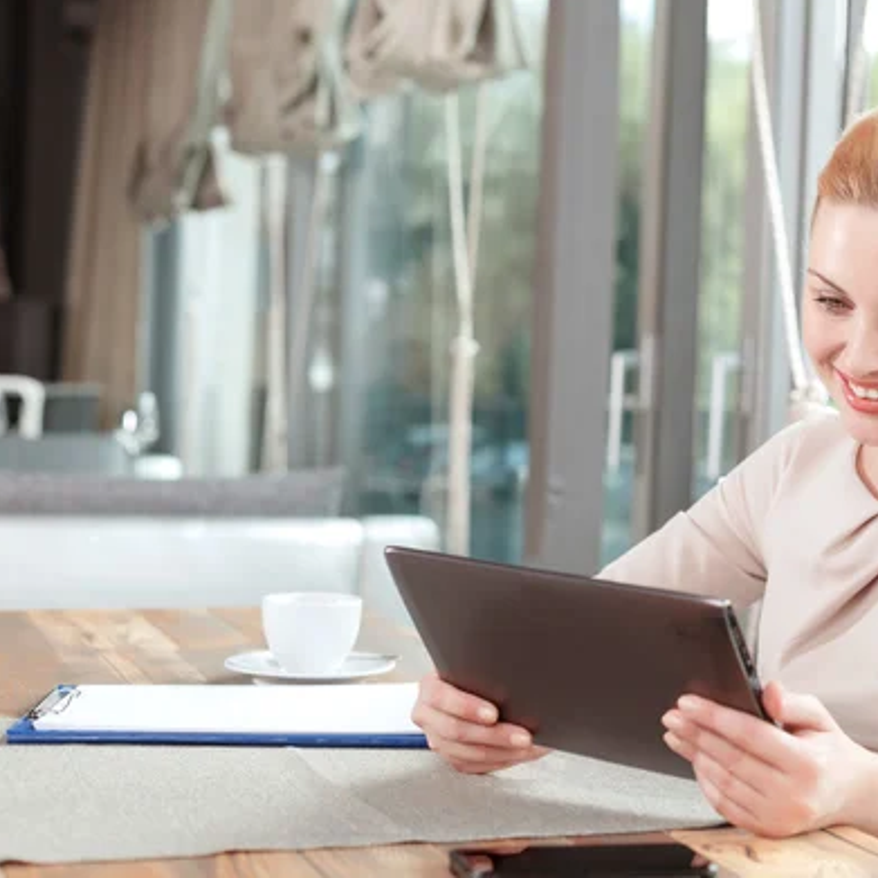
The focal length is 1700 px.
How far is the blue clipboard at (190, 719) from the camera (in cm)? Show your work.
Edge pixels: (9, 725), (419, 727)
True size ≈ 29.3 cm
Apparent size = √((419 − 9)² + (727 − 725)²) = 410 px
Distance = focal length × true size ÷ apparent size = 1700 × 29.3 ÷ 410 = 121.5 cm
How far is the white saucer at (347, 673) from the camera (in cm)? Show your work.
Edge pixels: (224, 666), (395, 666)
True size ≈ 15.3 cm
Apparent size = 395 − 224 = 171 px
Distance = focal length × true size ÷ apparent size = 1700 × 15.3 ÷ 171 = 152.1 cm
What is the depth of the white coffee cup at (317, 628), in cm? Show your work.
Edge pixels: (261, 617), (361, 617)
True size ≈ 8.8 cm
Apparent size = 361 − 261 = 100 px
Distance = focal length × true size ÷ apparent size = 1700 × 8.8 ÷ 100 = 149.6 cm
